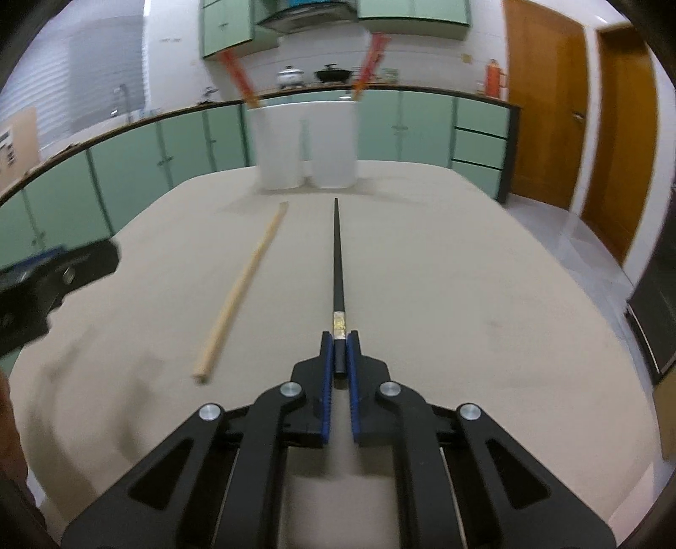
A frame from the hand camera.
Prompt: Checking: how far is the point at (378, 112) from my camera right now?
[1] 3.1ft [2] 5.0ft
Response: 2

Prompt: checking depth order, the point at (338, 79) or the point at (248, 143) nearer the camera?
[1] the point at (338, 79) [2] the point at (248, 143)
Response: 1

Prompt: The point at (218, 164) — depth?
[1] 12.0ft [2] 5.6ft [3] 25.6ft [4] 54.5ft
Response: 2

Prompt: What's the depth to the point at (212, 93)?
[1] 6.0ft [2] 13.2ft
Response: 1

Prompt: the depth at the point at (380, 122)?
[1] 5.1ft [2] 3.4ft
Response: 1

